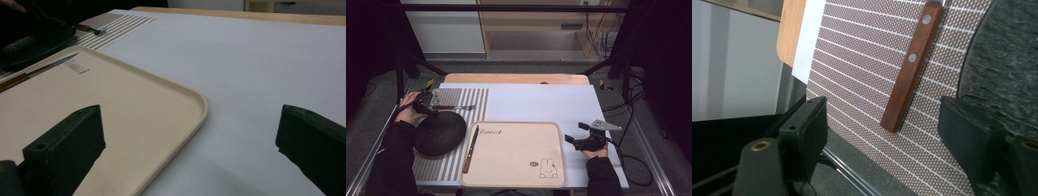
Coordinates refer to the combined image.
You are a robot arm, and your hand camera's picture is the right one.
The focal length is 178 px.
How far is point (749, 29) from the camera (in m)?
1.03
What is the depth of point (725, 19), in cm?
94.0
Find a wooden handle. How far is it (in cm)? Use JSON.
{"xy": [911, 69], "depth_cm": 13.0}
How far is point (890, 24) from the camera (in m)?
0.15
